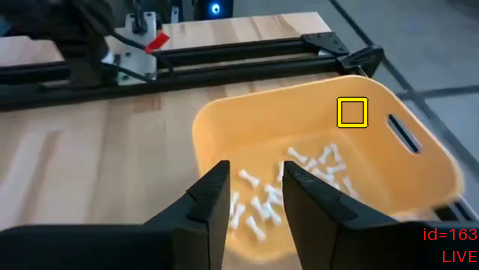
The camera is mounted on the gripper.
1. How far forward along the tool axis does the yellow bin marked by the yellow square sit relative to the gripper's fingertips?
17.6 centimeters
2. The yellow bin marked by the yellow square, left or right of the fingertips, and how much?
12.2 centimeters to the right
